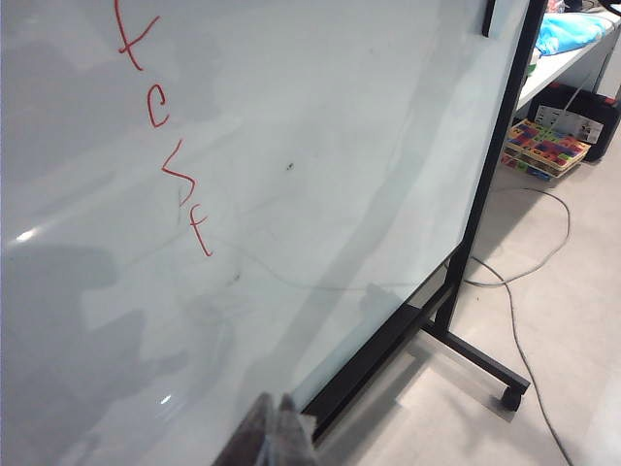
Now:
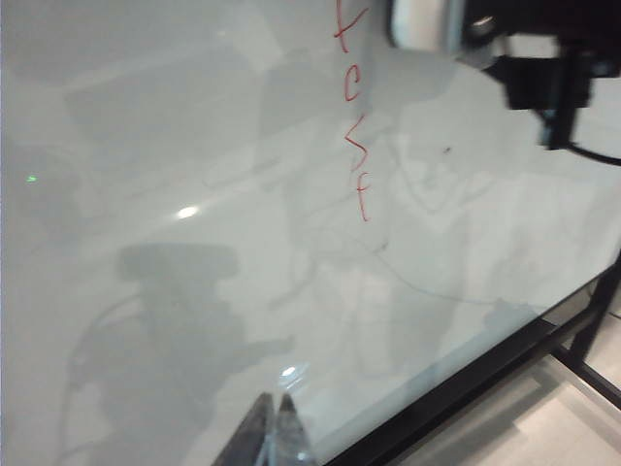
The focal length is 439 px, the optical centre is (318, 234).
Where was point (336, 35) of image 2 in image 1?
[122, 50]
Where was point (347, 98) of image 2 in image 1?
[155, 124]
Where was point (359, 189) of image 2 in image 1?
[193, 224]
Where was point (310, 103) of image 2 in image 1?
[104, 135]
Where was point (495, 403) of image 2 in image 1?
[378, 384]
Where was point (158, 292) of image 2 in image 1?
out of view
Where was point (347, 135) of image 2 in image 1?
[165, 166]
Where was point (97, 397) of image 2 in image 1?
out of view
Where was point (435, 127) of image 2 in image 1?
[271, 144]
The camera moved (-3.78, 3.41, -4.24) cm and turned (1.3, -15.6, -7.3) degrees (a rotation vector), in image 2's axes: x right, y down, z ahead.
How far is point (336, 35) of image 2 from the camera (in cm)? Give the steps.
Same point in image 1: (122, 50)
Lens distortion: small
Without the rotation = (122, 50) rotated by (-1.3, 15.6, 7.3) degrees = (275, 60)
Shift in x = 275 - 336 = -61 px
Pixels from centre = 275 - 318 = -43 px
Depth = (focal length · move right - pixels from centre · move ahead) / shift = (439 · (-3.78) - (-43) · (-4.24)) / (-61) = (-1659.42 - 182.32) / (-61) = -1841.74 / (-61) = 30.2 cm
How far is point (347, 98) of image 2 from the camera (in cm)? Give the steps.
Same point in image 1: (155, 124)
Lens distortion: small
Without the rotation = (155, 124) rotated by (-1.3, 15.6, 7.3) degrees = (295, 129)
Shift in x = 295 - 347 = -52 px
Pixels from centre = 295 - 318 = -23 px
Depth = (focal length · move right - pixels from centre · move ahead) / shift = (439 · (-3.78) - (-23) · (-4.24)) / (-52) = (-1659.42 - 97.52) / (-52) = -1756.94 / (-52) = 33.8 cm
